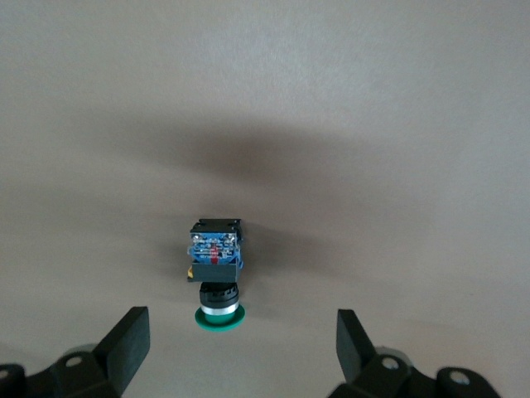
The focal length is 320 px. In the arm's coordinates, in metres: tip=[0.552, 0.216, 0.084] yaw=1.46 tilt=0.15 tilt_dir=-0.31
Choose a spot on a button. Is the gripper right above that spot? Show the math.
Button: pixel (218, 274)
Going straight down, the gripper lands at: (255, 247)
Gap right in the picture ≈ -0.024 m
Gap up in the picture ≈ -0.008 m
Picture right, in the arm's axes = (cos(yaw), sin(yaw)) = (cos(1.46), sin(1.46)) = (0.111, 0.994)
Picture up, in the arm's axes = (-sin(yaw), cos(yaw)) = (-0.994, 0.111)
Move = gap right · picture right + gap up · picture up = -0.024 · (0.111, 0.994) + (-0.008) · (-0.994, 0.111) = (0.005, -0.025) m
Goal = tip + move = (0.552, 0.216) + (0.005, -0.025) = (0.557, 0.191) m
Distance to move = √(0.005² + (-0.025)²) = 0.025 m
Lined up (within 0.02 m)? 0.025 ≥ 0.02, so no
